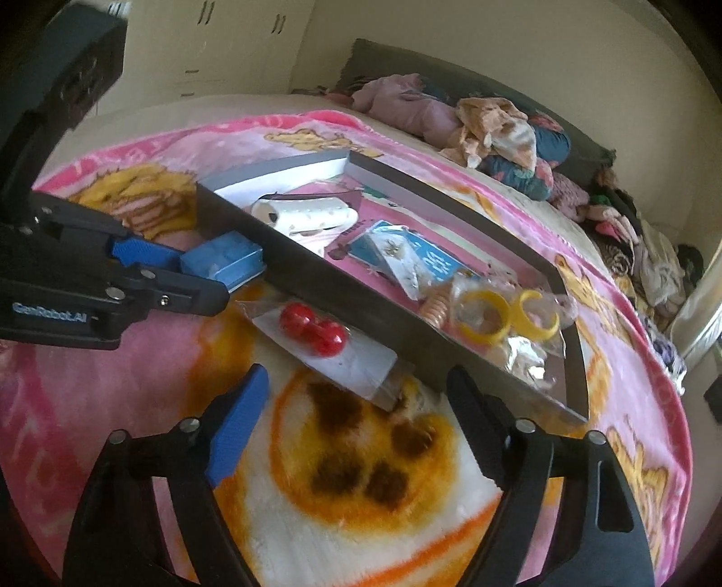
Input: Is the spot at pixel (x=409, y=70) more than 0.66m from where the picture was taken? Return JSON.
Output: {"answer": true}
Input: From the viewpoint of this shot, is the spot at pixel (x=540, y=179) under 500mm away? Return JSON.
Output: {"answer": false}
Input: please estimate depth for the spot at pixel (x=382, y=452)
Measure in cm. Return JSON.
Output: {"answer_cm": 11}
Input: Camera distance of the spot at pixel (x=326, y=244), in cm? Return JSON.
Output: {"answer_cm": 21}
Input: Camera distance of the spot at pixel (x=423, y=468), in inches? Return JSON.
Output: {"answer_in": 4}
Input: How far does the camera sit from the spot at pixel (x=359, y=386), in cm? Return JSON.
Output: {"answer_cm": 12}
